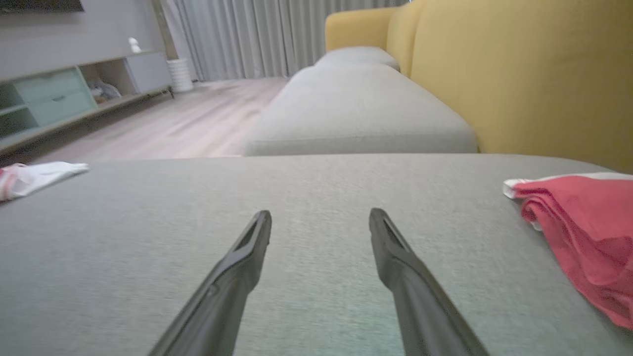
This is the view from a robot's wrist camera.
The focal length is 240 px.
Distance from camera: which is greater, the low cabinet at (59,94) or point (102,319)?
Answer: The low cabinet at (59,94)
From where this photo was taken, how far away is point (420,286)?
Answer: 69 millimetres
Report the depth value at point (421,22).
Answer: 1172 millimetres
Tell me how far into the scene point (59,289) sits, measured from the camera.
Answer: 188 millimetres
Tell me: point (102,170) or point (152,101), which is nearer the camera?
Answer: Point (102,170)
